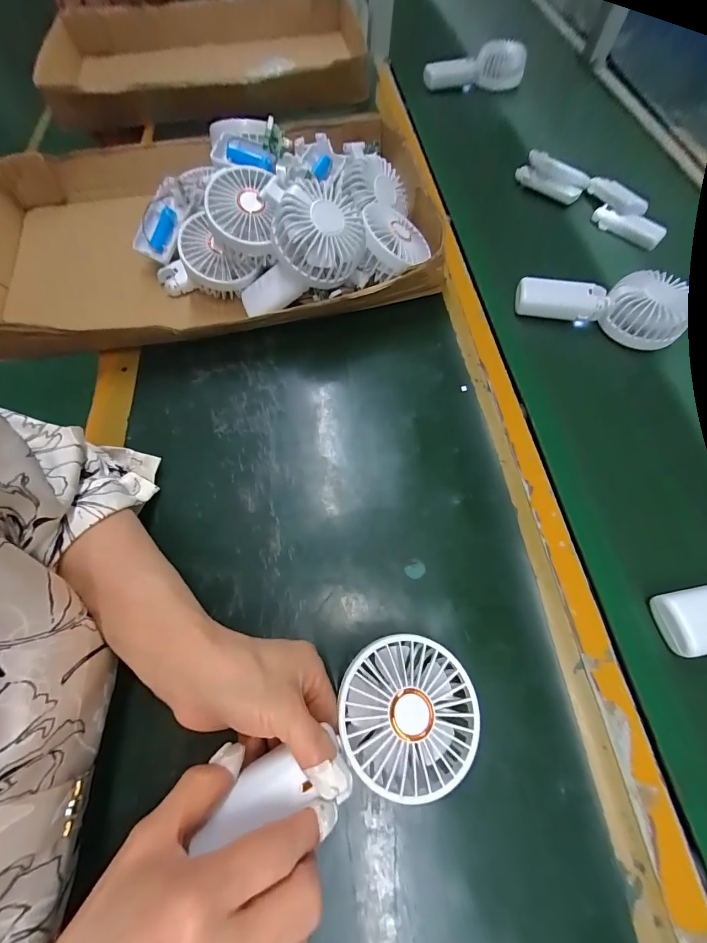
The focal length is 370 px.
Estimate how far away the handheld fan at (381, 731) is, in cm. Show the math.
Edge pixels: (192, 854), (414, 634)
Actual size ~ 19.3 cm
Size in pixels = sqrt((414 - 192)**2 + (854 - 634)**2) = 313 px
Distance = focal length * actual size / size in pixels = 370 * 19.3 / 313 = 22.8 cm
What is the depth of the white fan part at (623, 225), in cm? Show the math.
Edge pixels: (595, 210), (661, 241)
Actual size ~ 10.3 cm
Size in pixels = sqrt((661 - 595)**2 + (241 - 210)**2) = 73 px
Distance = focal length * actual size / size in pixels = 370 * 10.3 / 73 = 52.2 cm
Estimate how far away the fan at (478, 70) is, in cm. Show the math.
Edge pixels: (424, 66), (525, 67)
Actual size ~ 18.1 cm
Size in pixels = sqrt((525 - 424)**2 + (67 - 66)**2) = 101 px
Distance = focal length * actual size / size in pixels = 370 * 18.1 / 101 = 66.3 cm
